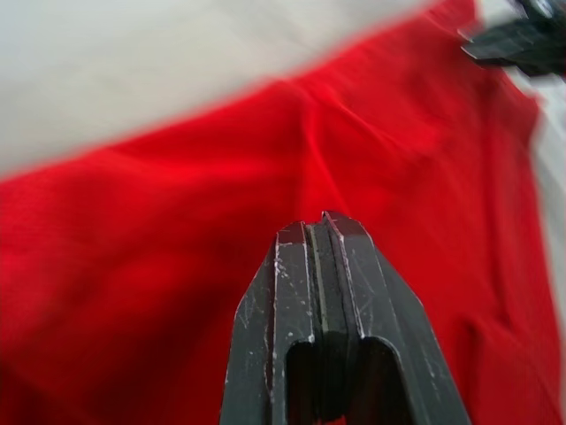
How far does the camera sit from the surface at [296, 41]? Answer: approximately 6 inches
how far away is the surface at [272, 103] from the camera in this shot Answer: approximately 5 inches
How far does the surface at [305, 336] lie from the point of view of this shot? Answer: approximately 2 inches
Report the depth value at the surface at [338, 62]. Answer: approximately 6 inches
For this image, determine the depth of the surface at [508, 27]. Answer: approximately 9 inches
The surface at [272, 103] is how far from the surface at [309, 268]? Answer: approximately 3 inches
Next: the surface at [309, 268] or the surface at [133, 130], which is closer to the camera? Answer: the surface at [309, 268]
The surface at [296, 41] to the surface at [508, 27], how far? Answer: approximately 7 inches
